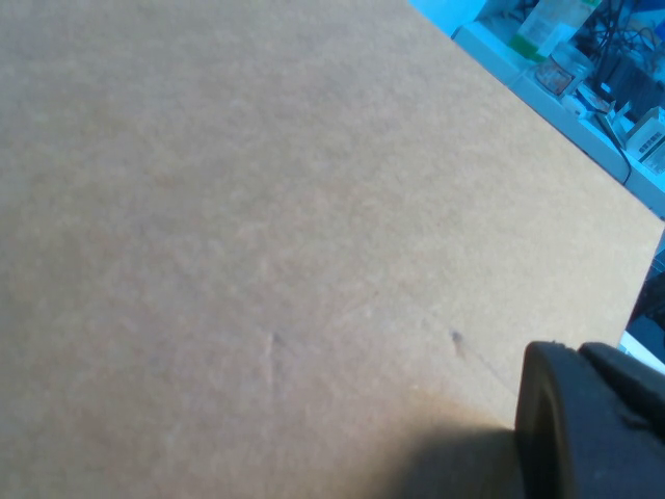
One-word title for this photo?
Closeup
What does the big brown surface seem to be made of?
Cardboard or fiberboard
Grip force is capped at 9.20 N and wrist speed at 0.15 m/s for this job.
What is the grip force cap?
The grip force cap is 9.20 N.
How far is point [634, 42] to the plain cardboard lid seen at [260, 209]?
203.3 centimeters
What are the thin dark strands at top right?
Cables or wires
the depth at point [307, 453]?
22.6 centimeters
